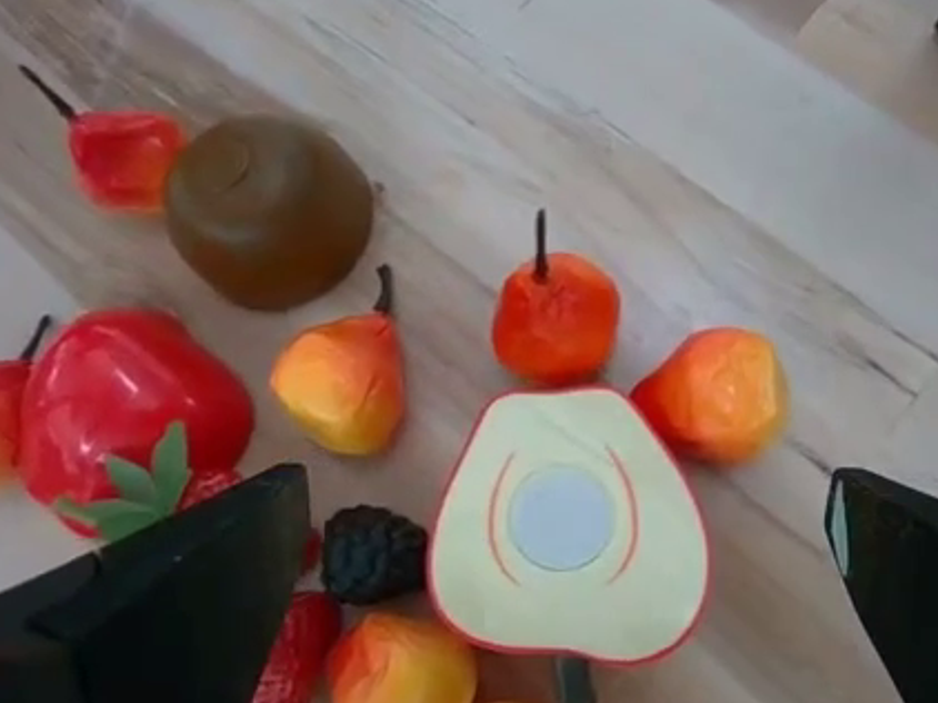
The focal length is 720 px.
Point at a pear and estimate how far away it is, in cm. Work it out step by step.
Location: (338, 385)
Edge pixels: (324, 323), (404, 419)
Size in pixels = √((404 - 324)² + (419 - 323)²) = 125 px
True size ≈ 2.9 cm
Distance from the camera = focal length · true size / size in pixels = 720 · 2.9 / 125 = 16.7 cm
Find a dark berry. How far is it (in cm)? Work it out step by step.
Location: (374, 552)
Edge pixels: (372, 604), (376, 509)
Size in pixels = √((376 - 372)² + (604 - 509)²) = 95 px
True size ≈ 2.1 cm
Distance from the camera = focal length · true size / size in pixels = 720 · 2.1 / 95 = 15.9 cm
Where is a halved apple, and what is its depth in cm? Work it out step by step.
Location: (565, 523)
Edge pixels: (441, 507), (706, 536)
Size in pixels = √((706 - 441)² + (536 - 507)²) = 267 px
True size ≈ 5.4 cm
Distance from the camera = focal length · true size / size in pixels = 720 · 5.4 / 267 = 14.6 cm
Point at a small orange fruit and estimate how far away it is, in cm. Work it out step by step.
Location: (714, 392)
Edge pixels: (667, 444), (775, 351)
Size in pixels = √((775 - 667)² + (444 - 351)²) = 143 px
True size ≈ 2.9 cm
Distance from the camera = focal length · true size / size in pixels = 720 · 2.9 / 143 = 14.6 cm
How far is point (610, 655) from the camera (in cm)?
13.5
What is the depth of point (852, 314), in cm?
17.1
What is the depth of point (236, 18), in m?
0.213
